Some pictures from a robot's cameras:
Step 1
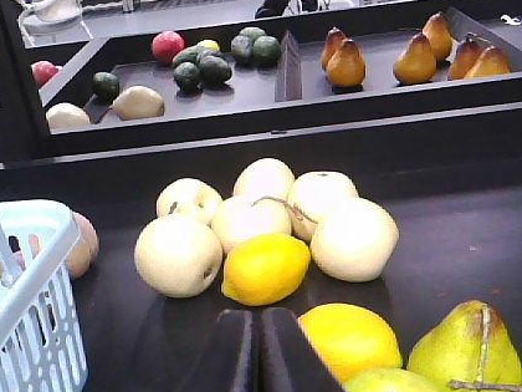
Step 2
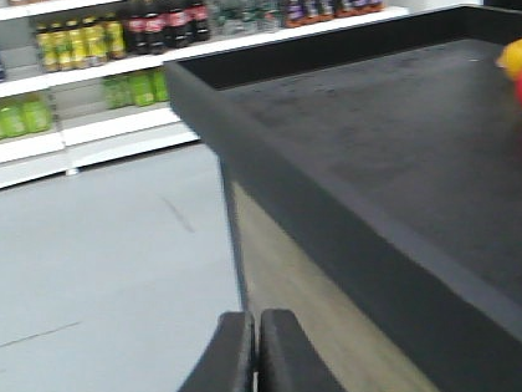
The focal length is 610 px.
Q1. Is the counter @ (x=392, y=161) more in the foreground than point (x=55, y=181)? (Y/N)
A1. Y

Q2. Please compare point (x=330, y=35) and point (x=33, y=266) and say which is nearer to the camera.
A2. point (x=330, y=35)

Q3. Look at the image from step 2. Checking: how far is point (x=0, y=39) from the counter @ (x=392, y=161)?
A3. 251.0 cm

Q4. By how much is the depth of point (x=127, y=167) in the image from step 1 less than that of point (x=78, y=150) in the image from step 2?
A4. 193.8 cm

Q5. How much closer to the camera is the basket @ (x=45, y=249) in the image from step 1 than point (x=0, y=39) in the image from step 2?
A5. 241.6 cm

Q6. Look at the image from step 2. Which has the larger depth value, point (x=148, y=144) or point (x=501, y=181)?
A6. point (x=148, y=144)

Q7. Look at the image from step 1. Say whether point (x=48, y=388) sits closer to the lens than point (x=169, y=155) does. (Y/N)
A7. Y

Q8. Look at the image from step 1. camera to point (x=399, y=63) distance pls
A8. 113.5 cm

